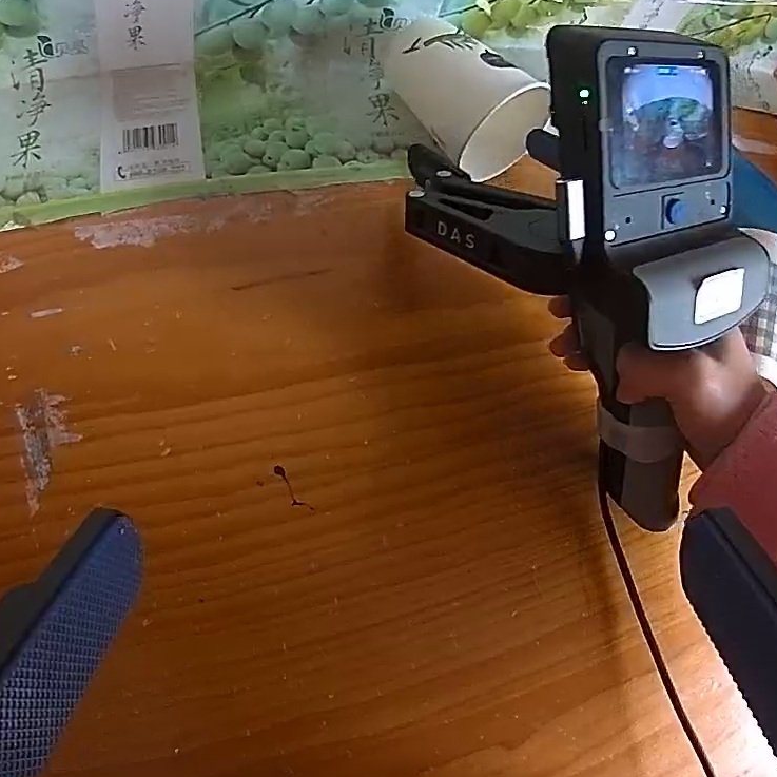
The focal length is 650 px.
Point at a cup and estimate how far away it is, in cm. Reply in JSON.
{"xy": [470, 97], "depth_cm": 30.8}
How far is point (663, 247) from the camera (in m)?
0.235
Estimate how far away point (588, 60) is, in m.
0.206
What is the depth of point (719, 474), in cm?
24.3
